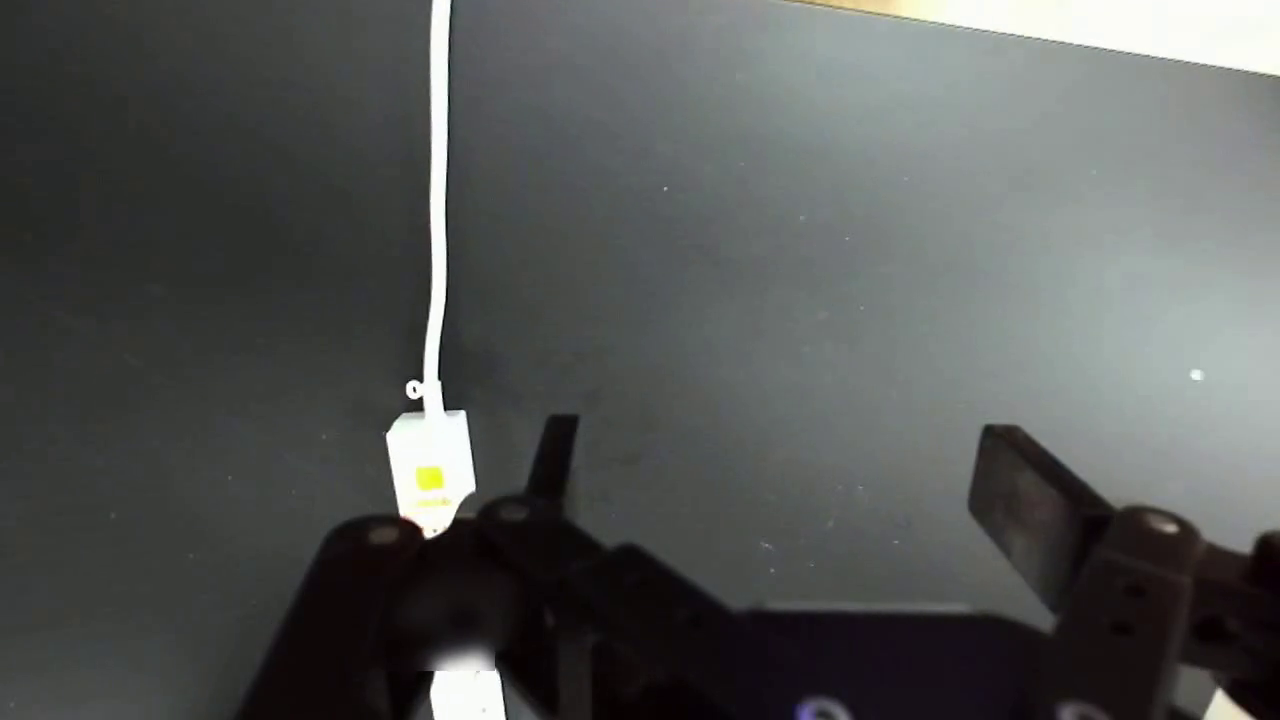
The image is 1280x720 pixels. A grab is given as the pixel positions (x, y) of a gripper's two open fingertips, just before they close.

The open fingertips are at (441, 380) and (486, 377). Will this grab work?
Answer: No

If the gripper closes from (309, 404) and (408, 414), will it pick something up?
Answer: No

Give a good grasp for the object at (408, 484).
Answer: [[381, 406], [461, 399]]

